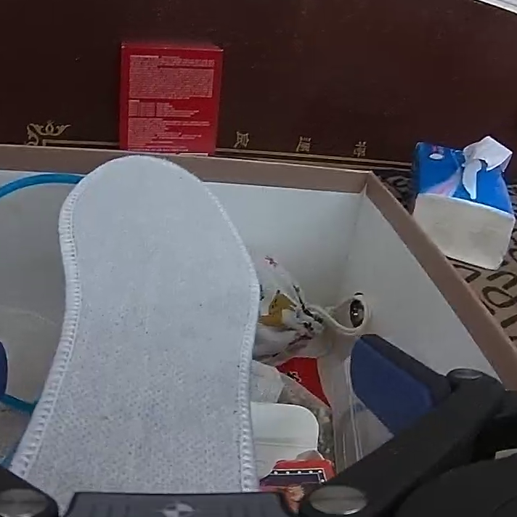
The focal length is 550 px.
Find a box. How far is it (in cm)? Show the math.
Position in the image: (171, 83)
Edge pixels: (120, 96), (219, 98)
Size in the image = sqrt((219 - 120)^2 + (98 - 96)^2) = 99 px
Physical size: about 9.7 cm
Distance from the camera = focal length * physical size / size in the image = 550 * 9.7 / 99 = 53.9 cm
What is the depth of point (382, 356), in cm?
11.3
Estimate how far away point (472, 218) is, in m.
0.42
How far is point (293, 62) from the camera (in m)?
0.56
